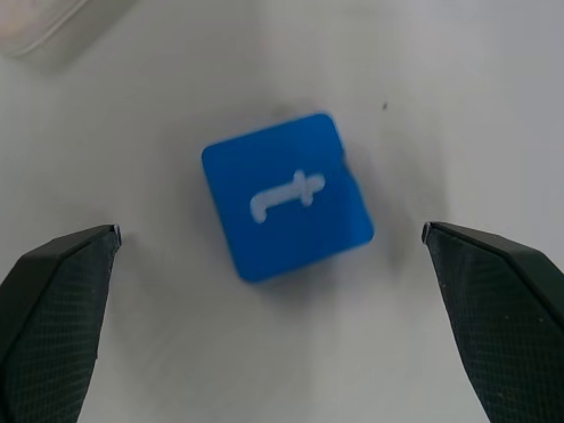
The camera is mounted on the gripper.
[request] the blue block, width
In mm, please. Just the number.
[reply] 30
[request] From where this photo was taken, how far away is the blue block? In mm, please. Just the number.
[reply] 98
